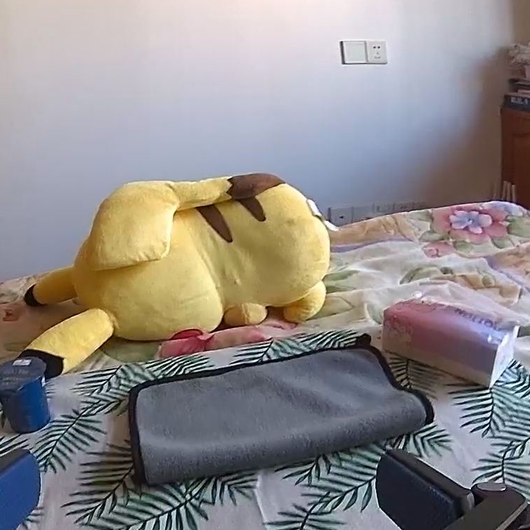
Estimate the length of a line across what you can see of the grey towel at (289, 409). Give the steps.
Physical span ≈ 27.6 cm
Endpoints: (131, 438), (402, 390)
Span in the image = √((402 − 131)² + (438 − 390)²) = 275 px
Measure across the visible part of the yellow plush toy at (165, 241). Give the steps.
Physical span ≈ 21.1 cm
Endpoints: (152, 181), (185, 329)
Span in the image = √((185 − 152)² + (329 − 181)²) = 152 px
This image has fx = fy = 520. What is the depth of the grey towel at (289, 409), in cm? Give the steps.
Depth = focal length × physical span / span in the image = 520 × 27.6 / 275 = 52.2 cm
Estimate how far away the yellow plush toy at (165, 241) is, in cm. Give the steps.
Depth = focal length × physical span / span in the image = 520 × 21.1 / 152 = 72.2 cm
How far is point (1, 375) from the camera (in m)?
0.528
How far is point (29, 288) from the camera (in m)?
0.867
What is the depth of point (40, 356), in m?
0.628
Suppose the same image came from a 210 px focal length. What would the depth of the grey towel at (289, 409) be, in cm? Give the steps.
Depth = focal length × physical span / span in the image = 210 × 27.6 / 275 = 21.1 cm
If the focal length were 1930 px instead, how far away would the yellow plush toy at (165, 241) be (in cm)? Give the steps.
Depth = focal length × physical span / span in the image = 1930 × 21.1 / 152 = 267.9 cm
